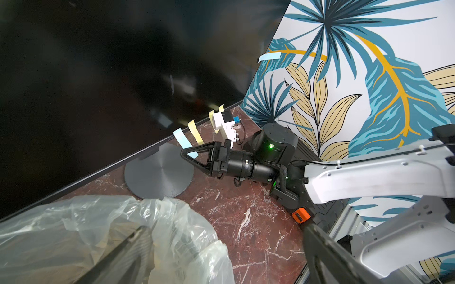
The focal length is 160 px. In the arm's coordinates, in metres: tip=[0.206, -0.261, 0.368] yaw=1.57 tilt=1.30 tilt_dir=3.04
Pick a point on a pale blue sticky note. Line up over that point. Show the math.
Pale blue sticky note: pixel (180, 137)
Going straight down, the gripper lands at: (195, 266)
Gap right in the image ≈ -0.051 m
Gap up in the image ≈ 0.231 m
Image right, in the arm's axes = (cos(yaw), sin(yaw)) = (cos(1.57), sin(1.57)) = (0.001, 1.000)
Image up, in the arm's axes = (-sin(yaw), cos(yaw)) = (-1.000, 0.001)
Move = gap right × image right + gap up × image up = -0.051 × (0.001, 1.000) + 0.231 × (-1.000, 0.001) = (-0.231, -0.051) m
New position = tip + move = (0.206, -0.261) + (-0.231, -0.051) = (-0.025, -0.312) m
Length of the move = √((-0.231)² + (-0.051)²) = 0.237 m
Lined up already (within 0.02 m)? 0.237 ≥ 0.02, so no
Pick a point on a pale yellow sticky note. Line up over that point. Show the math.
Pale yellow sticky note: pixel (192, 125)
Going straight down, the gripper lands at: (195, 266)
Gap right in the image ≈ -0.033 m
Gap up in the image ≈ 0.287 m
Image right, in the arm's axes = (cos(yaw), sin(yaw)) = (cos(1.57), sin(1.57)) = (0.001, 1.000)
Image up, in the arm's axes = (-sin(yaw), cos(yaw)) = (-1.000, 0.001)
Move = gap right × image right + gap up × image up = -0.033 × (0.001, 1.000) + 0.287 × (-1.000, 0.001) = (-0.287, -0.033) m
New position = tip + move = (0.206, -0.261) + (-0.287, -0.033) = (-0.081, -0.294) m
Length of the move = √((-0.287)² + (-0.033)²) = 0.289 m
Lined up already (within 0.02 m)? 0.289 ≥ 0.02, so no
